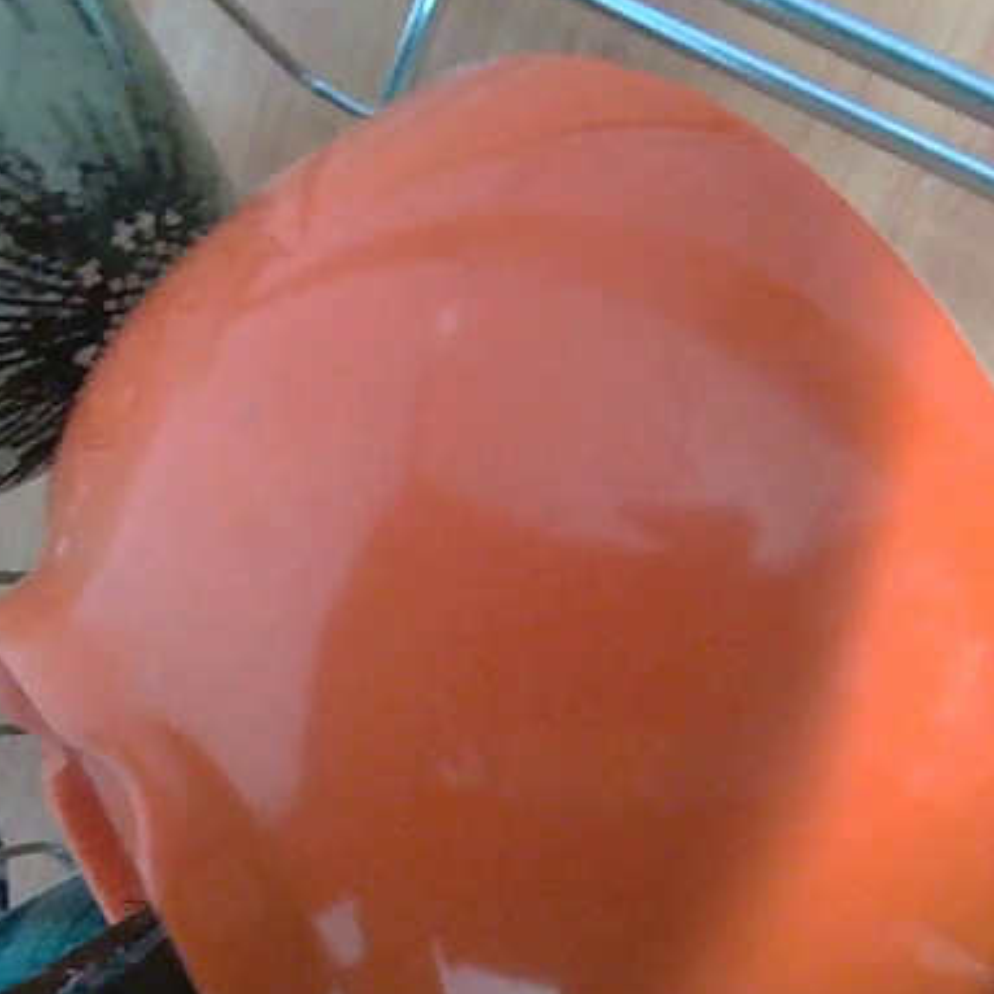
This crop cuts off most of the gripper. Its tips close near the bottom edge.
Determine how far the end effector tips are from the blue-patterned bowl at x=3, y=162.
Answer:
0.104 meters
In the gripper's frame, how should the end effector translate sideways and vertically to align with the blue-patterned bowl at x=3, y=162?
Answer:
0.066 meters to the left and 0.067 meters up
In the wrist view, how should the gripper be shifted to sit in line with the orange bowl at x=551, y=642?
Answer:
0.005 meters to the left and 0.039 meters up
